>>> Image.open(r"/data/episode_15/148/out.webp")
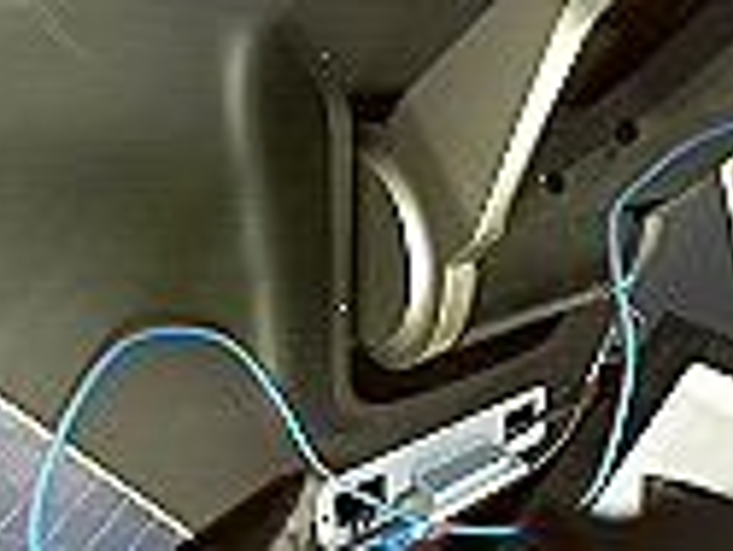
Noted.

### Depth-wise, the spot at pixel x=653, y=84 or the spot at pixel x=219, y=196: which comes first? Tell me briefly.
Pretty sure it's the spot at pixel x=653, y=84.

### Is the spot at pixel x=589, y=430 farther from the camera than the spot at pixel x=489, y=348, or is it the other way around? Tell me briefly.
My answer is the spot at pixel x=589, y=430.

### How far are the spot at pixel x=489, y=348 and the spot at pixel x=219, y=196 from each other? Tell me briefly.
Looks like 22.5 cm.

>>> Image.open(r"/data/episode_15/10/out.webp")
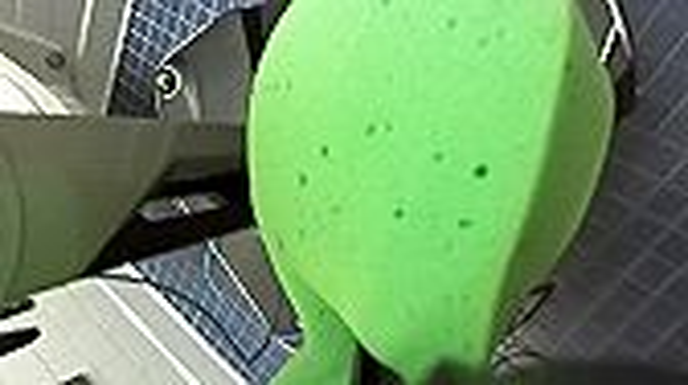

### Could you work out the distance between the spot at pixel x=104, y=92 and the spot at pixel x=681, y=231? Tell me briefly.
I get 148.4 cm.

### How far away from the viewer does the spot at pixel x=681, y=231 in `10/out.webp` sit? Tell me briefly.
The spot at pixel x=681, y=231 in `10/out.webp` sits about 55.5 cm away.

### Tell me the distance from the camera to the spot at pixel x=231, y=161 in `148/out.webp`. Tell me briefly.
Around 26.2 cm.

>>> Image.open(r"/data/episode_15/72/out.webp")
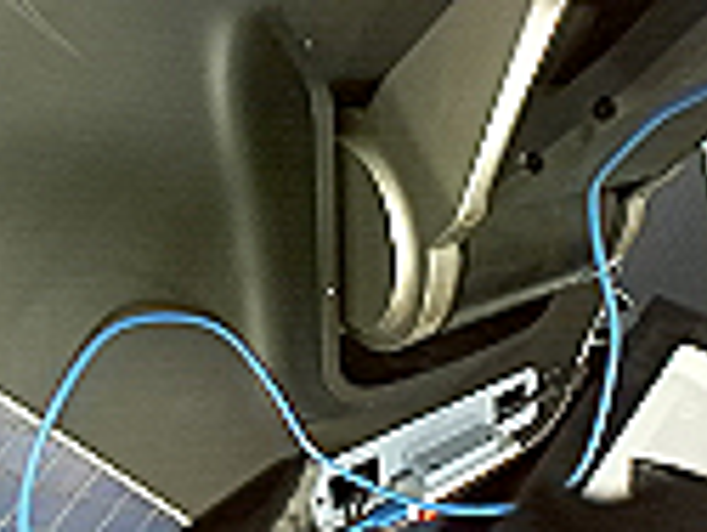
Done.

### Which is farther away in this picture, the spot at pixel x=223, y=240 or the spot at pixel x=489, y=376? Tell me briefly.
My answer is the spot at pixel x=489, y=376.

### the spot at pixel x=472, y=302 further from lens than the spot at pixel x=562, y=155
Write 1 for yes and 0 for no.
1

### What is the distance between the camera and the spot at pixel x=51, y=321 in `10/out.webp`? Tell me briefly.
Looks like 97.2 cm.

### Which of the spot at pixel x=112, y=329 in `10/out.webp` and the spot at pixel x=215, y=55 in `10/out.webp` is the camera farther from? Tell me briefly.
The spot at pixel x=112, y=329 in `10/out.webp` is deeper.

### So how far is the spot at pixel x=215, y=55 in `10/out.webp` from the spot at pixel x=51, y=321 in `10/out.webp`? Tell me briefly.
90.6 cm

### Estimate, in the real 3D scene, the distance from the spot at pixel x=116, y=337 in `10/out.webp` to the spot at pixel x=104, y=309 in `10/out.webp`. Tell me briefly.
They're about 11.4 cm apart.

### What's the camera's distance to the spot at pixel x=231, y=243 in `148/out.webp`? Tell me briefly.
Roughly 27.0 cm from the viewpoint.

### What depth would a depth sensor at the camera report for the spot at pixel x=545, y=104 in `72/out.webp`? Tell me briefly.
Around 18.6 cm.

